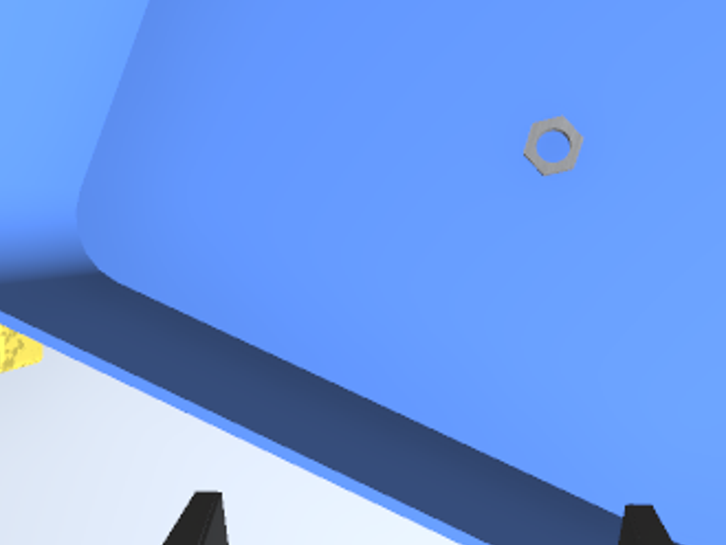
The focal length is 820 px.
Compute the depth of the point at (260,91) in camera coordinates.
The camera's distance to the point at (260,91) comes out to 274 mm.
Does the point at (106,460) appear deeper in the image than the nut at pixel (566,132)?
Yes.
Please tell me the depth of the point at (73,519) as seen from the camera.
The photo places the point at (73,519) at a depth of 300 mm.
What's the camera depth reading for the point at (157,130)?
The camera is separated from the point at (157,130) by 282 mm.
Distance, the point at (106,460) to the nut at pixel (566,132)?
The distance separating the point at (106,460) and the nut at pixel (566,132) is roughly 193 mm.
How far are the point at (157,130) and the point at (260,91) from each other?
The point at (260,91) lies at a distance from the point at (157,130) of about 38 mm.
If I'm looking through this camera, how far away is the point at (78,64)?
Seen from the camera, the point at (78,64) lies at a depth of 258 mm.
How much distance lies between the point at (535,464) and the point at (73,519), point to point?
The straight-line distance between the point at (535,464) and the point at (73,519) is 166 mm.
